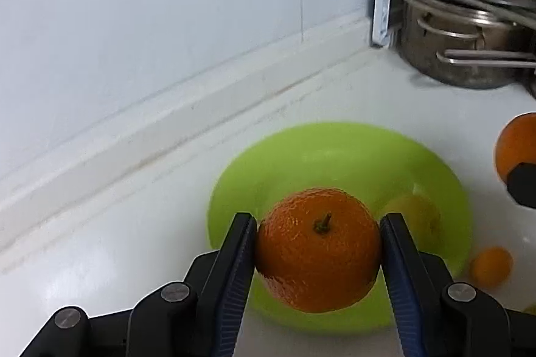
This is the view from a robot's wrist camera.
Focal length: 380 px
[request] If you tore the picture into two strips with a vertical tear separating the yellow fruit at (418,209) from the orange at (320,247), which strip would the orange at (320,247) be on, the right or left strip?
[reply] left
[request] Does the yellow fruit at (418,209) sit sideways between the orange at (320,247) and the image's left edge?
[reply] no
